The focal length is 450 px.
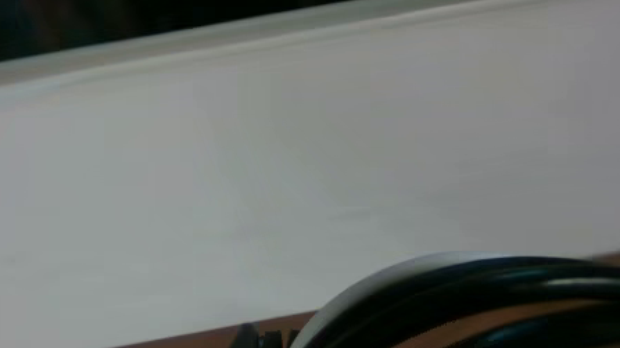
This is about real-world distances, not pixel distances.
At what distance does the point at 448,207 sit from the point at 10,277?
0.543m

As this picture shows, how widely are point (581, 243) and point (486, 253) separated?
5.42 inches

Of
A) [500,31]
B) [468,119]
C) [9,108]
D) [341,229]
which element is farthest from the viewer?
[341,229]

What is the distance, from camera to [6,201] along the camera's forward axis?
0.478m

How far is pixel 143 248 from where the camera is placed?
528mm

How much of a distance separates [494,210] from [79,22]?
1.753 feet

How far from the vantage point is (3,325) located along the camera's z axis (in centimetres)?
54.6

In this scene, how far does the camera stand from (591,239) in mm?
626

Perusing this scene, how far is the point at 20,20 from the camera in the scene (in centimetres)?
46.7

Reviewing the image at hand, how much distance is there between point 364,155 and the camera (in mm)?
519

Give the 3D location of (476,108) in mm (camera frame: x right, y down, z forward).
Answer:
(185, -72, 515)

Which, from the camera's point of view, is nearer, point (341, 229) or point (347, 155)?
point (347, 155)

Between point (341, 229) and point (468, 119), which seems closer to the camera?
point (468, 119)

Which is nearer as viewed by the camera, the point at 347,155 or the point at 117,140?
the point at 117,140

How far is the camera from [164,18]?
19.43 inches

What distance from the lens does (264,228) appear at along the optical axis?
0.540 metres

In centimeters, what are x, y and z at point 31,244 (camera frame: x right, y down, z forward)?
(-32.6, 8.3, 50.4)

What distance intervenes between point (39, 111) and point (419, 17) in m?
0.397

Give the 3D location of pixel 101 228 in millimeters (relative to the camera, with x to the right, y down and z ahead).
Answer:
(-242, 63, 508)

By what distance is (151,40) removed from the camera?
460 mm

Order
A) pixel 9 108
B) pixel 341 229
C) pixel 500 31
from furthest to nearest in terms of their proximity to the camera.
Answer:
pixel 341 229
pixel 500 31
pixel 9 108

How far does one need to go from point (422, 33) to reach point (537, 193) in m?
0.262

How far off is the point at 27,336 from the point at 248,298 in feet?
0.969
